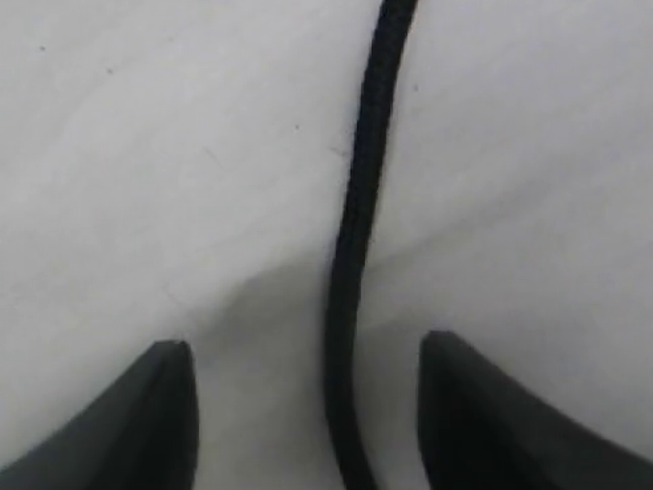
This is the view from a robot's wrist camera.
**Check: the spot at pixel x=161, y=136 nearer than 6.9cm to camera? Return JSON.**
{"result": false}

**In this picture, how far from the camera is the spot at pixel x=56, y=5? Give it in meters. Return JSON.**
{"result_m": 0.138}

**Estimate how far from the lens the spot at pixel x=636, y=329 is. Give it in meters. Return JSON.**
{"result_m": 0.131}

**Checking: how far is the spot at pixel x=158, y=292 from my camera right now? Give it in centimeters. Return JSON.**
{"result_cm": 14.5}

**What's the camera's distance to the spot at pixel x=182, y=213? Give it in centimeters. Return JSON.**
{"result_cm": 14.1}

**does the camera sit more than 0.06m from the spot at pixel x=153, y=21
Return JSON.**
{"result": true}

